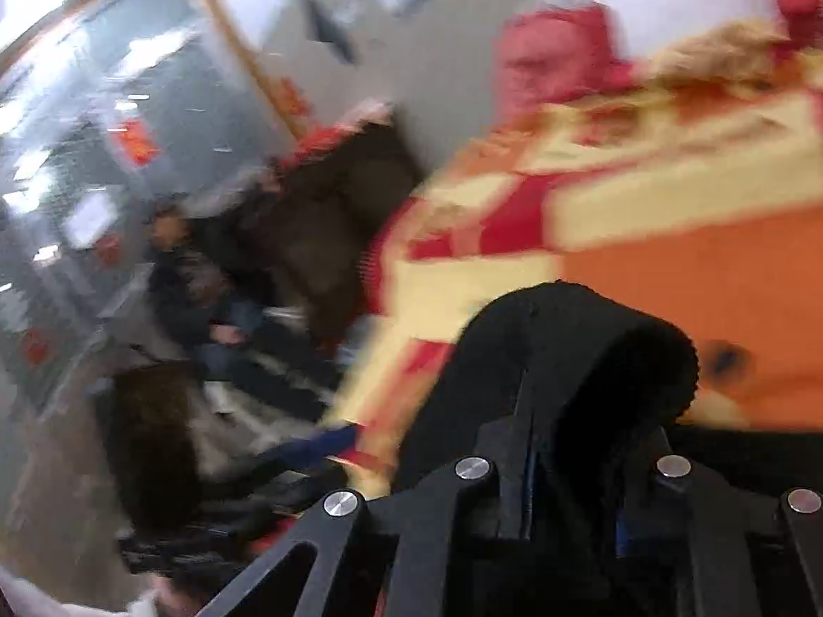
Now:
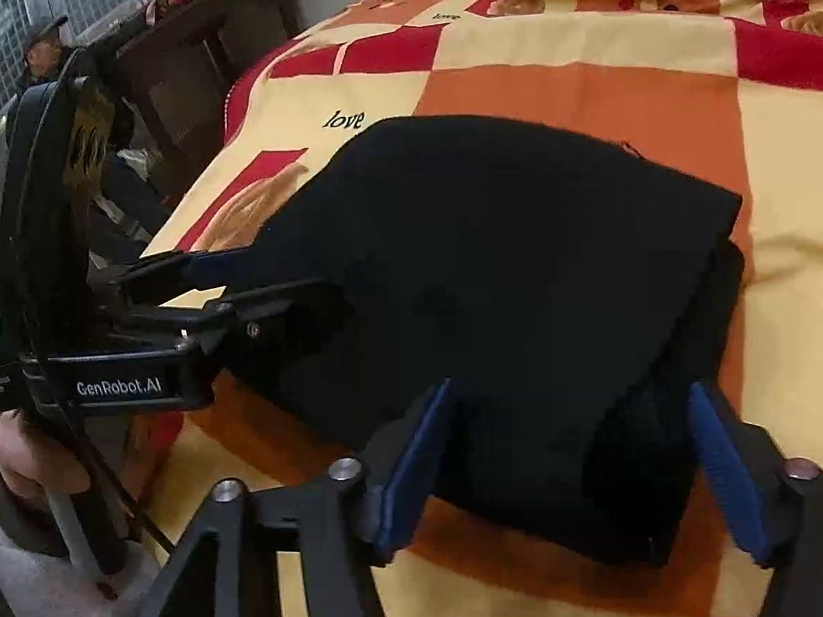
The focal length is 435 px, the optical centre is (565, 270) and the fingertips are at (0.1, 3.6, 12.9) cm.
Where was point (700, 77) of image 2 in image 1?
[811, 204]
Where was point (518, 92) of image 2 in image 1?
[641, 265]
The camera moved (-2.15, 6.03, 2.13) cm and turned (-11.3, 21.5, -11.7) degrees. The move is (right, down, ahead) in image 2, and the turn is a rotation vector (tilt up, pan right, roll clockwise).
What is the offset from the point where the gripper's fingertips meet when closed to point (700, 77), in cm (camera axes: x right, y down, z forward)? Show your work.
In image 1: (811, 204)
Lens distortion: too large to triangulate
Estimated depth: about 27.5 cm
Right of the camera: about 9.5 cm
Down from the camera: about -13.6 cm
From the fingertips = (right, down, depth) - fingertips = (9.5, -13.6, 27.5) - (0.1, 3.6, 12.9) = (9.4, -17.2, 14.6) cm
Would closing now pinch that exact spot? no
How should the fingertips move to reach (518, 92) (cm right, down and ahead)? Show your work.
In image 1: (641, 265)
Lens distortion: too large to triangulate
Estimated depth: about 28.8 cm
Right of the camera: about -3.4 cm
Down from the camera: about -12.6 cm
From the fingertips = (right, down, depth) - fingertips = (-3.4, -12.6, 28.8) - (0.1, 3.6, 12.9) = (-3.5, -16.2, 15.9) cm
Would closing now pinch that exact spot? no
